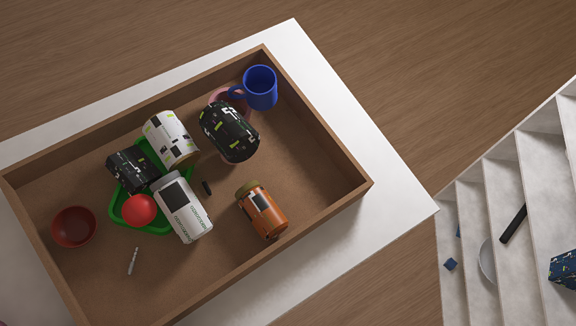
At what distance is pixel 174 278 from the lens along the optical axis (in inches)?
38.11

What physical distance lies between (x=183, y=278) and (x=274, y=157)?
317 mm

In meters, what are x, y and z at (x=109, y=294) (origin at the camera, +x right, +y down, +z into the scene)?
(-0.328, 0.242, 0.938)

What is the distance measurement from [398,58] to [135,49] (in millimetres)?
1140

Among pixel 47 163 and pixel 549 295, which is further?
pixel 549 295

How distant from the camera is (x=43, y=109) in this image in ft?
6.30

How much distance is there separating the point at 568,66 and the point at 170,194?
7.271 feet

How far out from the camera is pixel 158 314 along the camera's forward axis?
3.072 feet

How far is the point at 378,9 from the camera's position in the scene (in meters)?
2.39

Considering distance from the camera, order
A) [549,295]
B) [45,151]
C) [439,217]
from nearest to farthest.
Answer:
[45,151] → [549,295] → [439,217]

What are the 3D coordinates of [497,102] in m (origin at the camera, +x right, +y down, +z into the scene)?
(0.935, -0.268, 2.273)

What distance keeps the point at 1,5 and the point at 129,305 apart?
1.70m

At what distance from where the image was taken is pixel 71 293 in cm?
91.1

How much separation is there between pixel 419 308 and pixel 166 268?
1.16 meters

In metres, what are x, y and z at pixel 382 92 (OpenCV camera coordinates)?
(0.409, -0.303, 2.198)

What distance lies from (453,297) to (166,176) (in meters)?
1.32

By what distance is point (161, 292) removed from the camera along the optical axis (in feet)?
3.13

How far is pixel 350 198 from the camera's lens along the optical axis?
1.01m

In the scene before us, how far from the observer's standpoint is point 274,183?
3.545 feet

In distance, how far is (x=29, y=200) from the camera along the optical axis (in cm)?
98.6

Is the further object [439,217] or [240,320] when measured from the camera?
[439,217]

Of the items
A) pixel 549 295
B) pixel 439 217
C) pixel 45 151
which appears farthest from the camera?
pixel 439 217

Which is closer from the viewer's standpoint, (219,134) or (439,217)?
(219,134)
